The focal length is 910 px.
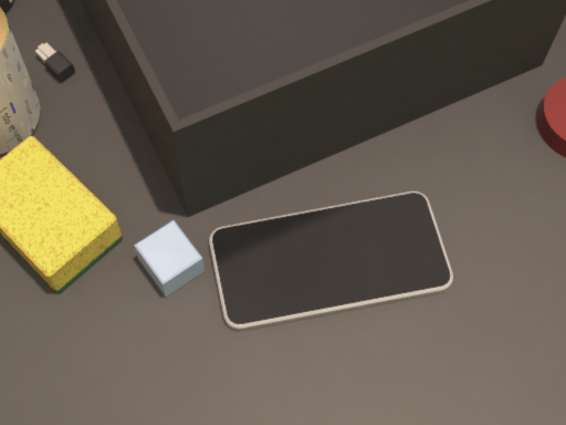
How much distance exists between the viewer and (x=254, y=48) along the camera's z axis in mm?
725

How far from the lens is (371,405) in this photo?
23.79 inches

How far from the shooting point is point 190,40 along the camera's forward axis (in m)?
0.727

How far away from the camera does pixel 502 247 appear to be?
0.656 meters

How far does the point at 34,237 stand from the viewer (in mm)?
612

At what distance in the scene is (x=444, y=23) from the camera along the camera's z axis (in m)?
0.599

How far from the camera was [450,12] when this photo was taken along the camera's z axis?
59.6cm

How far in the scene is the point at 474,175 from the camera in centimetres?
68.1

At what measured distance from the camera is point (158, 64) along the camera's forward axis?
28.20 inches

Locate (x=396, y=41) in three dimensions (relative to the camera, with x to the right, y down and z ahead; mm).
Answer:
(72, -109, 588)
